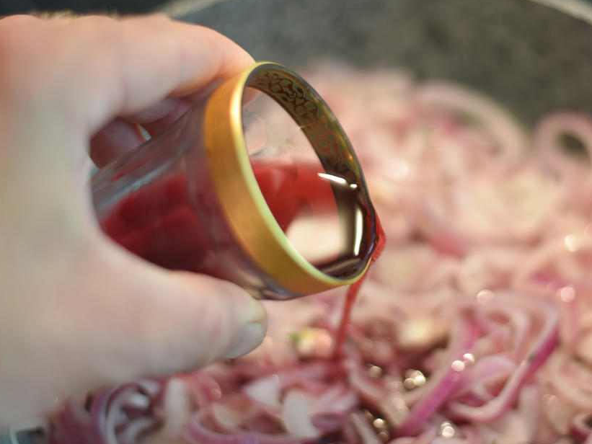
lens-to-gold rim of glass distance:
8.2 in
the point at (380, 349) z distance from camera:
13.0 in
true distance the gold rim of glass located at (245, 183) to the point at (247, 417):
4.8 in
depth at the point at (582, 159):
15.0 in
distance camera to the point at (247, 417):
12.0 in
